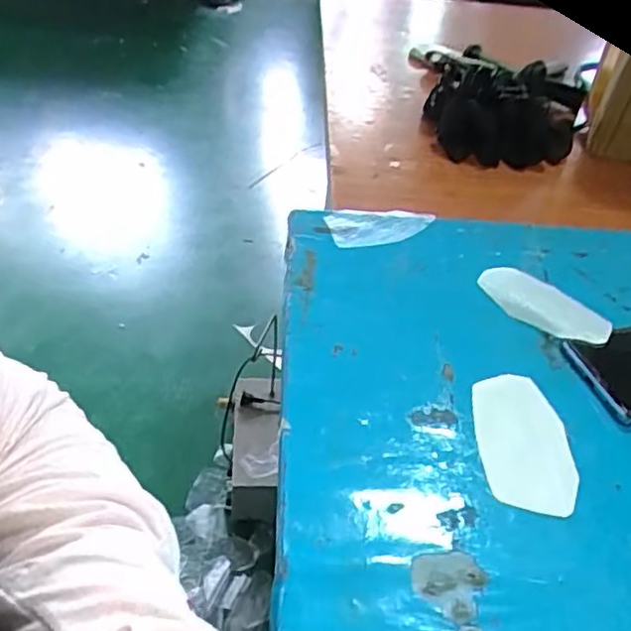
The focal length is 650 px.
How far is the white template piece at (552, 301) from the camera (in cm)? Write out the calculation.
Endpoints: (480, 275), (608, 340)
Physical span ≈ 10.5 cm
Apparent span = sqrt((608 - 480)^2 + (340 - 275)^2) = 144 px
Depth = focal length * physical span / apparent span = 650 * 10.5 / 144 = 47.4 cm
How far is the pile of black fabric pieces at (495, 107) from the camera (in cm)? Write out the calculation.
Endpoints: (423, 107), (581, 107)
Physical span ≈ 17.0 cm
Apparent span = 581 - 423 = 158 px
Depth = focal length * physical span / apparent span = 650 * 17.0 / 158 = 69.9 cm
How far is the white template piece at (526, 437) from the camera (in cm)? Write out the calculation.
Endpoints: (501, 374), (546, 516)
Physical span ≈ 8.7 cm
Apparent span = sqrt((546 - 501)^2 + (516 - 374)^2) = 149 px
Depth = focal length * physical span / apparent span = 650 * 8.7 / 149 = 38.0 cm
